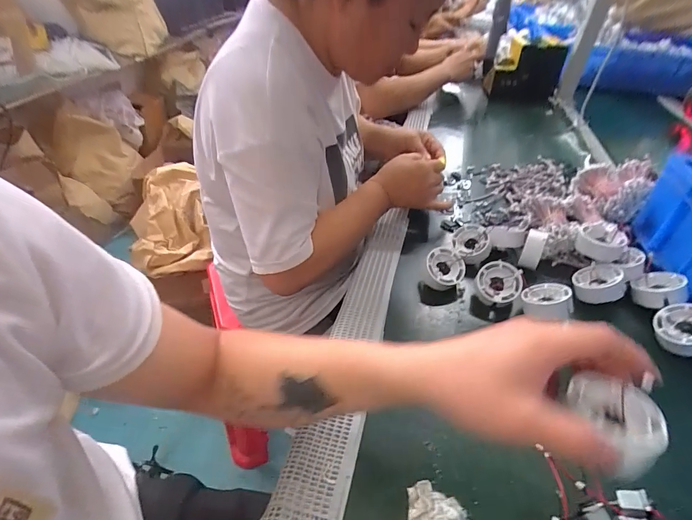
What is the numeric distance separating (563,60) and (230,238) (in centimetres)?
105.1

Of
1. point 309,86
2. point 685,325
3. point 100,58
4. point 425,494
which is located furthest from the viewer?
point 100,58

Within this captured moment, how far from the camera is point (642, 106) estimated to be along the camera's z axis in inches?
49.14

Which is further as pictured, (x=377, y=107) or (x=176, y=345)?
(x=377, y=107)

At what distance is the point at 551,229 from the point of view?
21.22 inches

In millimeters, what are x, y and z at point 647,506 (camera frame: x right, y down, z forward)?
(240, 196, 297)

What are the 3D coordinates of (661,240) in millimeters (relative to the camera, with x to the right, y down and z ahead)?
(440, -28, 521)

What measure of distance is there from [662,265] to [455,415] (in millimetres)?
462

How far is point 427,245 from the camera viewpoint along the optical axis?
1.920 feet

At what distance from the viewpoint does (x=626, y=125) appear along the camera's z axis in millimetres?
1300

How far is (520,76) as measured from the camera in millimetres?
1054

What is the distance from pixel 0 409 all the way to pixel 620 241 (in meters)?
0.624

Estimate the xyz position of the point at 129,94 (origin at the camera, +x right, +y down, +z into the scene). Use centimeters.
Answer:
(-113.8, -86.8, 196.3)

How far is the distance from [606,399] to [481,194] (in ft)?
1.674

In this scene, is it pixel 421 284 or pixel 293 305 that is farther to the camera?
pixel 293 305

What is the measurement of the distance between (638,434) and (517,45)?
1115 mm

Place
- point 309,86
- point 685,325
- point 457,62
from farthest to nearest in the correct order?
point 457,62, point 309,86, point 685,325

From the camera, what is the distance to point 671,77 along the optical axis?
3.826 ft

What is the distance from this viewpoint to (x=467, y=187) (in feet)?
2.391

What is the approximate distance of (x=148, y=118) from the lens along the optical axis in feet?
6.289

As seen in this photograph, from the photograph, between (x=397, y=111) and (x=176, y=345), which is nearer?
(x=176, y=345)

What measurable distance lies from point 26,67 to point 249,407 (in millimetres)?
1461

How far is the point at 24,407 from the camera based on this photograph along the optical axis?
0.655ft
